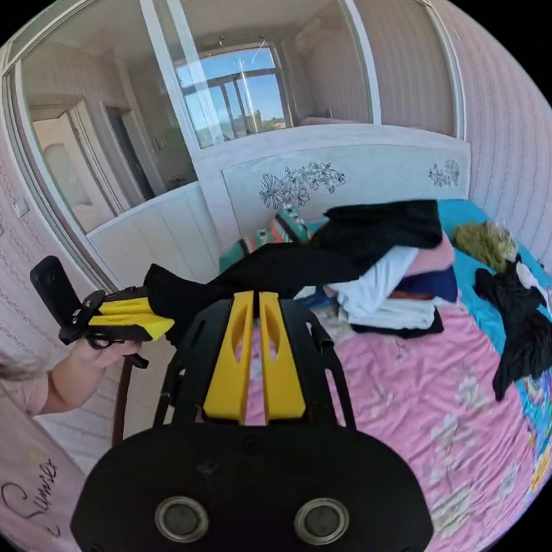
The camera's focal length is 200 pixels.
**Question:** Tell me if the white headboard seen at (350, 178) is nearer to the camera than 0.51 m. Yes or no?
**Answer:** No

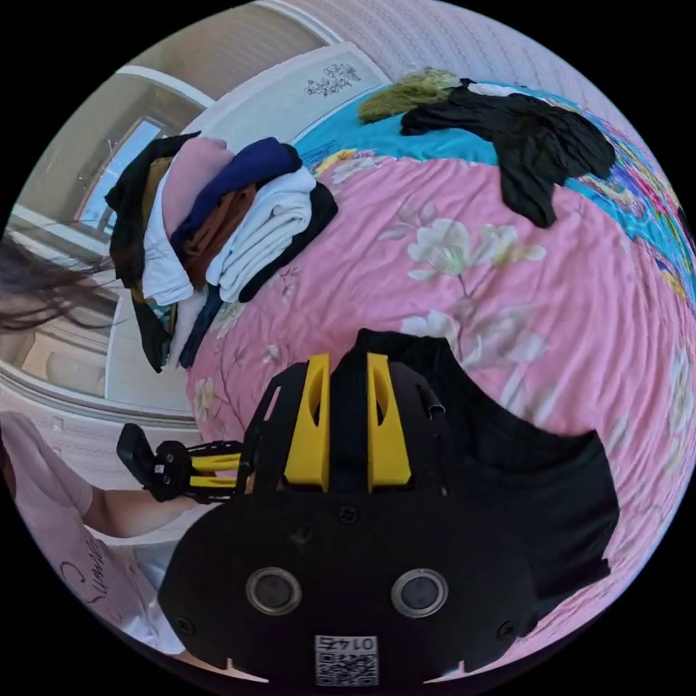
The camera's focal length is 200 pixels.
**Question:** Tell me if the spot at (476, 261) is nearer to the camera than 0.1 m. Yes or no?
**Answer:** No

